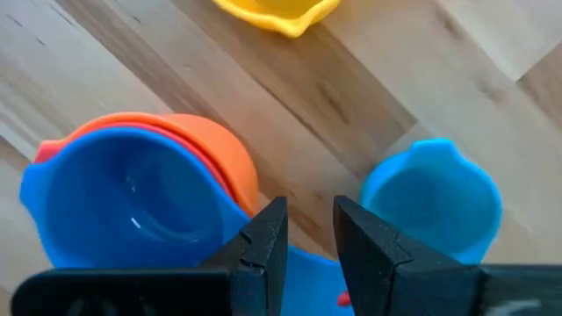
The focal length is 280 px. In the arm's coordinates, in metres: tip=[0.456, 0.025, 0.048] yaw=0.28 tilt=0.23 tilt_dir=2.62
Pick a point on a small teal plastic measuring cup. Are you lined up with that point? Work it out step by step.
Small teal plastic measuring cup: pixel (430, 192)
Spot straight below the gripper: (321, 174)
Gap right in the picture ~ 0.050 m
Gap up in the picture ~ 0.000 m
Picture right, in the arm's axes = (cos(yaw), sin(yaw)) = (cos(0.28), sin(0.28)) = (0.961, 0.276)
Picture up, in the arm's axes = (-sin(yaw), cos(yaw)) = (-0.276, 0.961)
Move = gap right * picture right + gap up * picture up = 0.050 * (0.961, 0.276) + 0.000 * (-0.276, 0.961) = (0.048, 0.014) m
Goal = tip + move = (0.456, 0.025) + (0.048, 0.014) = (0.504, 0.039) m
Length of the move = sqrt(0.048**2 + 0.014**2) = 0.050 m
Lined up (within 0.02 m)? 0.050 >= 0.02, so no
